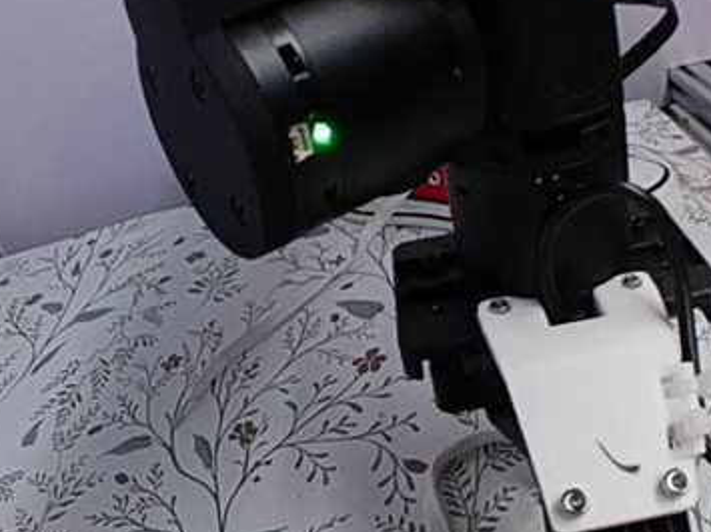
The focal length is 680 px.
Operator: Tell me the distance from the viewpoint to the spot at (75, 437). Give it in centimetres. Answer in JSON.
Robot: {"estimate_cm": 36.0}
Operator: How far is the spot at (75, 437) away from the spot at (65, 191) (centimetres)? Answer in JSON.
Robot: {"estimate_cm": 36.7}
Operator: Checking: how far is the spot at (499, 461) from my camera right now (centimetres)? Answer in JSON.
Robot: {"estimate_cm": 28.0}
Operator: What's the distance to the spot at (11, 121) from the camera position (centimetres)? Answer in JSON.
Robot: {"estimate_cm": 61.0}
Operator: does the spot at (233, 227) exceed 7 centimetres in distance from the camera
Answer in JSON.
Robot: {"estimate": true}
Operator: If I'm looking through this camera, how far away is the spot at (299, 325) (centimetres)? Answer in JSON.
Robot: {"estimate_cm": 40.1}
Operator: Guess how far the spot at (65, 191) is from the lens. Give it in centimetres. Answer in JSON.
Robot: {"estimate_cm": 65.2}
